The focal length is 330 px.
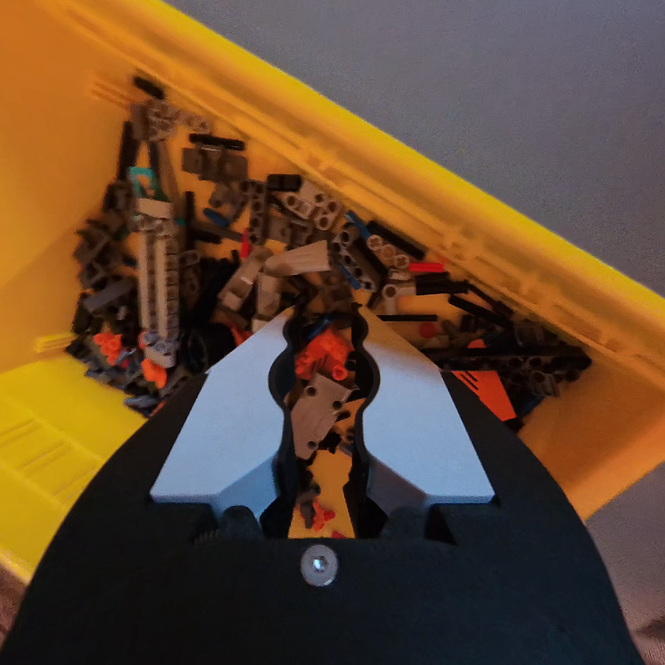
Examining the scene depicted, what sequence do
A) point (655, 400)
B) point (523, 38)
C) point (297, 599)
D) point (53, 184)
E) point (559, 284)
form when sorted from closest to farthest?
1. point (297, 599)
2. point (559, 284)
3. point (655, 400)
4. point (523, 38)
5. point (53, 184)

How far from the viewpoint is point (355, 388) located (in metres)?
0.178

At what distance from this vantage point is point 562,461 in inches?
5.16

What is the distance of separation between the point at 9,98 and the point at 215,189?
83 mm

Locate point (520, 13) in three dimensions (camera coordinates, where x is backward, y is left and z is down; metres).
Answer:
(-0.130, -0.073, -0.124)

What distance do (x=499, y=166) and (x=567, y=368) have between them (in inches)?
3.60

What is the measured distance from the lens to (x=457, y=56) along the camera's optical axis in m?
0.139

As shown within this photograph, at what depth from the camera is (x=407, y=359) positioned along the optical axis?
0.100 metres

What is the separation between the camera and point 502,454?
0.071m

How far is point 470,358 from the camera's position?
145 millimetres

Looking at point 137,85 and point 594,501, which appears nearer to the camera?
point 594,501

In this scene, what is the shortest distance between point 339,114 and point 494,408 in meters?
0.136

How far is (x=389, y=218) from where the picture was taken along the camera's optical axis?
0.376 feet

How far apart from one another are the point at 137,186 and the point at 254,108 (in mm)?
111

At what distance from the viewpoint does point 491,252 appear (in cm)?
8.1

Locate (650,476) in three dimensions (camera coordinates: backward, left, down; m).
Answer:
(-0.162, -0.158, 0.072)

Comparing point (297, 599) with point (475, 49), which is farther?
point (475, 49)

